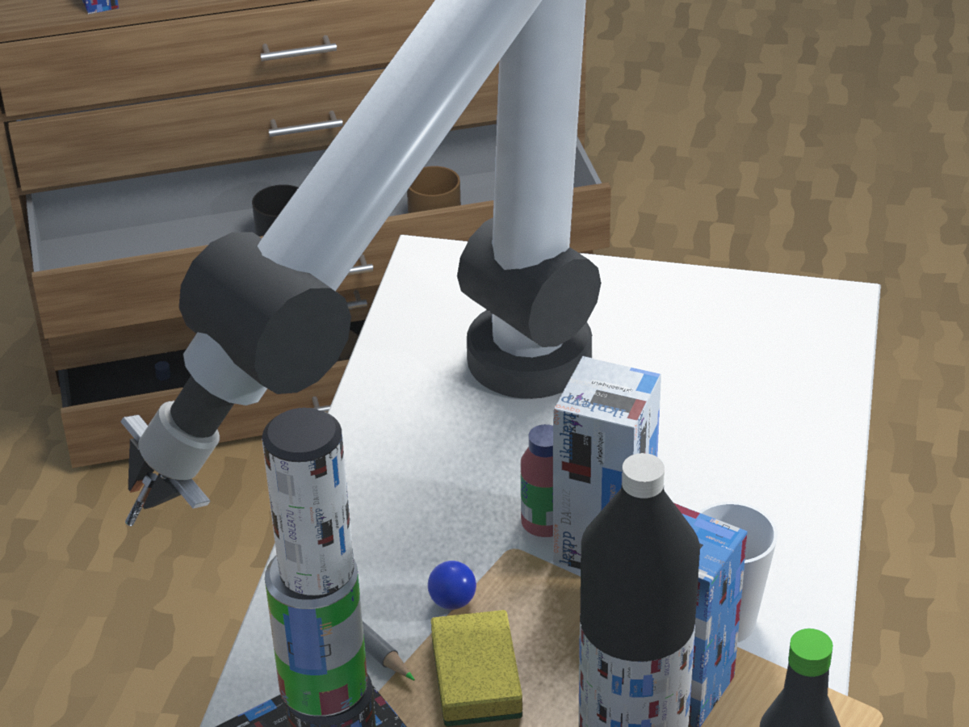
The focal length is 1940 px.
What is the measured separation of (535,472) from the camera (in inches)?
68.17

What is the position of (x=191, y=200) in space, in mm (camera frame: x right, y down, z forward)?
(-448, -249, 2970)

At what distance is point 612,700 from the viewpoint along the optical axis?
1.485 meters

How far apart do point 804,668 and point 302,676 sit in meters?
0.357

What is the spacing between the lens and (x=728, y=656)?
160.3 cm

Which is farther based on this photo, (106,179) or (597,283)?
(106,179)

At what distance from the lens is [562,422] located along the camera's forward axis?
164.1cm

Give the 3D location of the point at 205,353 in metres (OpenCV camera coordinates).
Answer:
(-0.226, -0.008, 1.577)

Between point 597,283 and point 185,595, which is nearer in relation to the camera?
point 597,283

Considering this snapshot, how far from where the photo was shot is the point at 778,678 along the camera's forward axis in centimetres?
163.8

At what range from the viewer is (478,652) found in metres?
1.632

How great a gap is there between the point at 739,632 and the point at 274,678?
1.308 ft

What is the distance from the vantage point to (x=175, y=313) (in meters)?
2.794

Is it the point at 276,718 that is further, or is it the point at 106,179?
the point at 106,179

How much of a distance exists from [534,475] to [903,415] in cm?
140.9

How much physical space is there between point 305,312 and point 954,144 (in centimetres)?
231.4

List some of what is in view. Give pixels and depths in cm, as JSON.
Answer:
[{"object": "marker", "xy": [383, 652], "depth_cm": 164.8}, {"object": "sponge", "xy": [476, 668], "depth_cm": 161.8}]

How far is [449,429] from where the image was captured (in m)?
1.896
